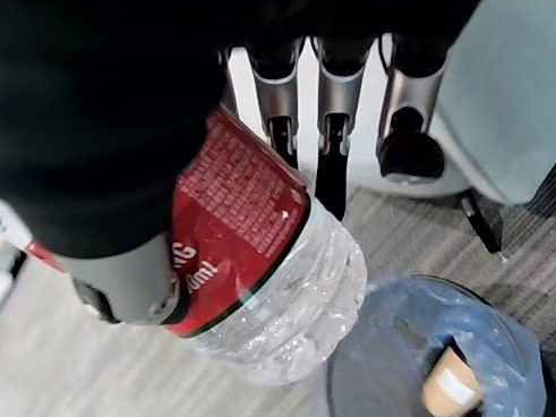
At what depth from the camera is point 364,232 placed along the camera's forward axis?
82.2 centimetres

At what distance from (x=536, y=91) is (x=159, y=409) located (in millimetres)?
1135

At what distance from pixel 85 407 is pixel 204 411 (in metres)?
0.673

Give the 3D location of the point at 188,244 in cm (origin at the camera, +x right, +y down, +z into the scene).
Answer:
(-1.9, 0.8, 7.6)

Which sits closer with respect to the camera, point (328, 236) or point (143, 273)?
point (143, 273)

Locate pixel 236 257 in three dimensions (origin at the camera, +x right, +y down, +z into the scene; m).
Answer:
(-0.009, 0.011, 0.078)

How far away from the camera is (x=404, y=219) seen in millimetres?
770

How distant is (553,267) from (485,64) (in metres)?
0.424

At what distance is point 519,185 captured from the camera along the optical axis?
427 mm

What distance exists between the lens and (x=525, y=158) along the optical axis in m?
0.398

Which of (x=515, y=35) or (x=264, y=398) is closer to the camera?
(x=515, y=35)

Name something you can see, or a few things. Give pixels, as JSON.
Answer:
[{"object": "bin", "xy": [435, 388]}, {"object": "bottle", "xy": [257, 263]}]

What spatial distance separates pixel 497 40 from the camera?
29.7 centimetres

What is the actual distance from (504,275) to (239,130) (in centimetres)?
66.3

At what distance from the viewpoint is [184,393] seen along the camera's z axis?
98.3 centimetres

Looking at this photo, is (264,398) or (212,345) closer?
(212,345)

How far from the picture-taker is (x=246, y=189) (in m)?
0.079

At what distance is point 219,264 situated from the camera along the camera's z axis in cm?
7.7
